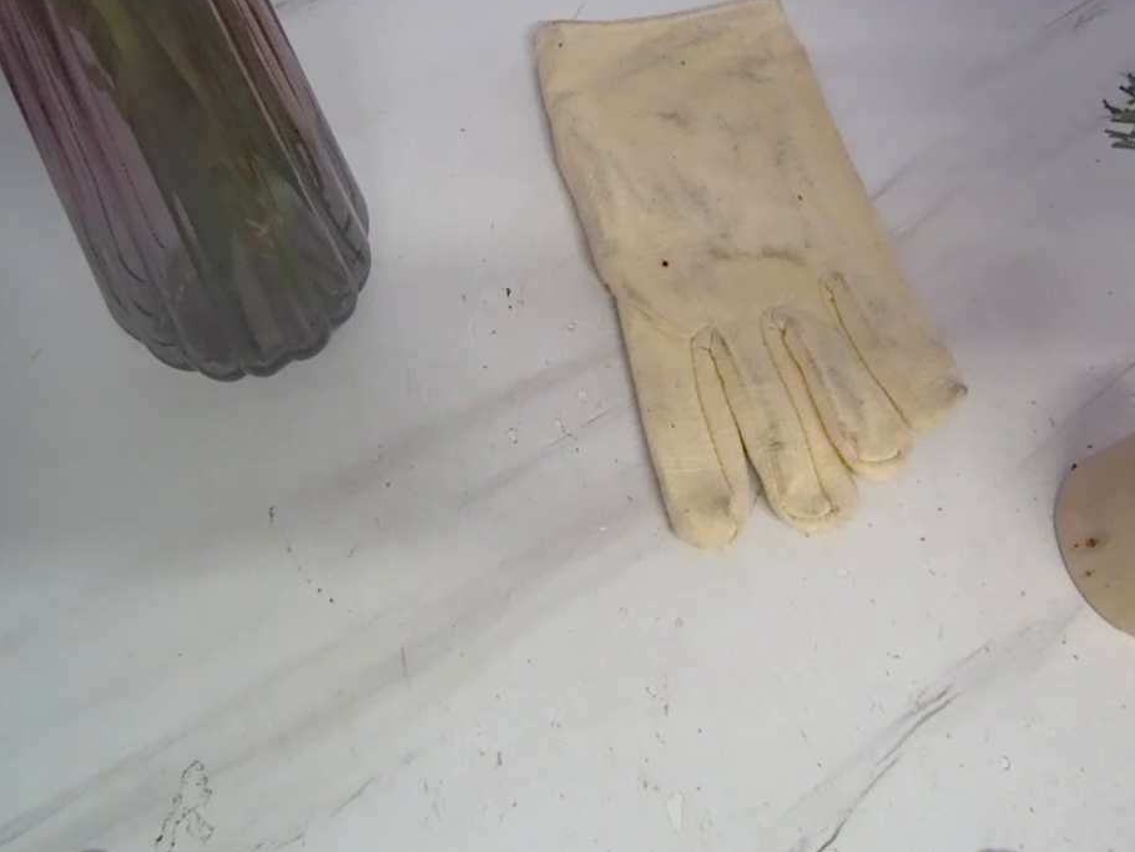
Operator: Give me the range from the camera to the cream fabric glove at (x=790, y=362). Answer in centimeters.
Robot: 35.3 centimetres
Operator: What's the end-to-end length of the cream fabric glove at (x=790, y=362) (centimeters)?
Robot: 24.7 centimetres
